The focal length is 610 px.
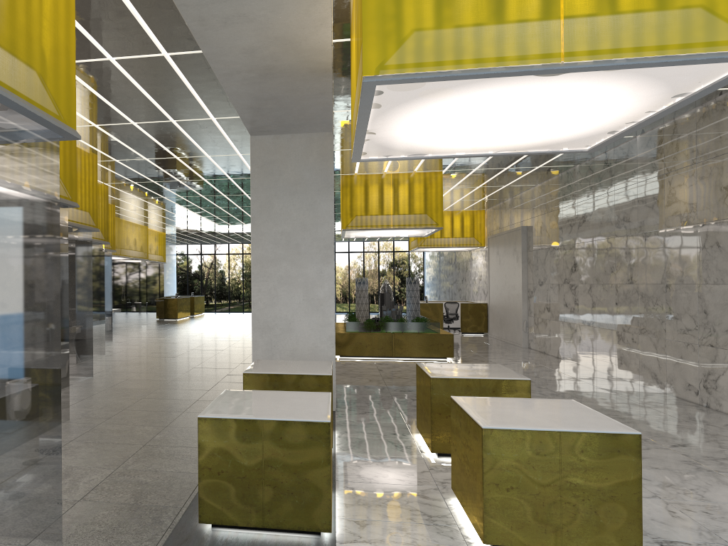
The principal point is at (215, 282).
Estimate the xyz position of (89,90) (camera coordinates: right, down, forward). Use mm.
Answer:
(-2253, -3408, 10792)

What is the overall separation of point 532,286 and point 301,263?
46.9ft

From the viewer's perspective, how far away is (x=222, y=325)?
3600 cm

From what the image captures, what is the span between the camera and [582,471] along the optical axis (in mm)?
5286

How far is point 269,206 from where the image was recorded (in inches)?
468

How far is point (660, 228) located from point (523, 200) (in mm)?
10048

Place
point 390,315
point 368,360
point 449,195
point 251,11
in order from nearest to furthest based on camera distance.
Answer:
point 251,11 → point 368,360 → point 390,315 → point 449,195

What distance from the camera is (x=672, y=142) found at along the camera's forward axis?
12.9m

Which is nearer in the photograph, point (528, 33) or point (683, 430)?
point (528, 33)

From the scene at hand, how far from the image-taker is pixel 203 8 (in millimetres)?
6428

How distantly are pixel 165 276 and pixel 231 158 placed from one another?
3295cm

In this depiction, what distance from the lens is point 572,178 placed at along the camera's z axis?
18.3 m

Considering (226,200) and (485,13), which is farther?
(226,200)

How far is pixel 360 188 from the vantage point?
19.2 meters

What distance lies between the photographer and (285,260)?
466 inches

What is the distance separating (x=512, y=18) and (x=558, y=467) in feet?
12.5

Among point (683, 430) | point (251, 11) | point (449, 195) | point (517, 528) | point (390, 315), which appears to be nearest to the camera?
point (517, 528)

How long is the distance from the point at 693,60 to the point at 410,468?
17.9 ft

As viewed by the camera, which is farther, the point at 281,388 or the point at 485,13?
the point at 281,388

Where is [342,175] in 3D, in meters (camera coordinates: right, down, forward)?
(4.02, -3.41, 19.34)

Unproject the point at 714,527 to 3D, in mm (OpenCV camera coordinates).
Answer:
(4946, 2439, 6042)

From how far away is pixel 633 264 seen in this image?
14668mm

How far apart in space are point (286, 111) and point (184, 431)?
5.65m
